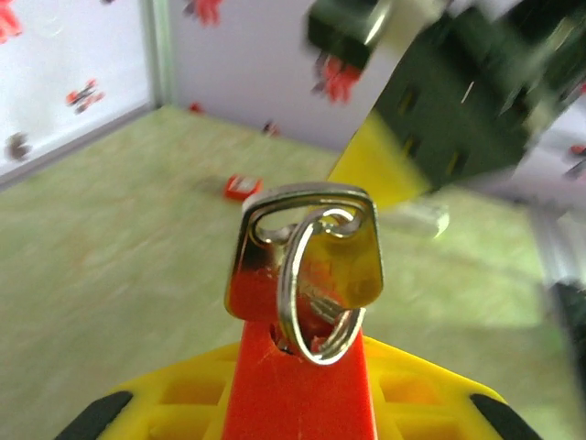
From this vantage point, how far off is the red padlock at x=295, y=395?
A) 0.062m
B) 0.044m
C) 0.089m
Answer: A
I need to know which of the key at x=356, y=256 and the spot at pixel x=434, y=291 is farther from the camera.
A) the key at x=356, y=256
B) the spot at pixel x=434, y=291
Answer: B
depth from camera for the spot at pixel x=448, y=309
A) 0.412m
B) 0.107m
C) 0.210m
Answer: A
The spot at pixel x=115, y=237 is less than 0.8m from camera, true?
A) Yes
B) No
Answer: A
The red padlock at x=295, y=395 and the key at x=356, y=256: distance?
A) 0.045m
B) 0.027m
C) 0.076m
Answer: B
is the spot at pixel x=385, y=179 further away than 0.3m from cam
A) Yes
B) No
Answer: B
